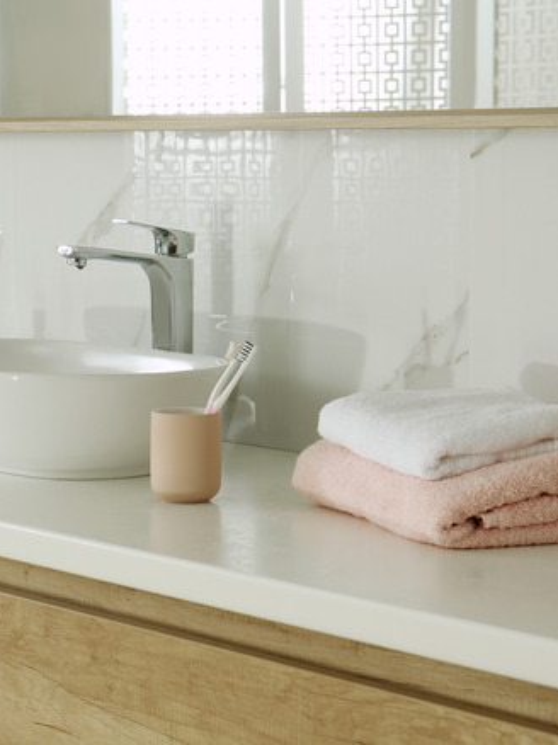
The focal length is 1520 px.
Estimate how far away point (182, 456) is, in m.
1.348
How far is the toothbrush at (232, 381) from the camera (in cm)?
147.6
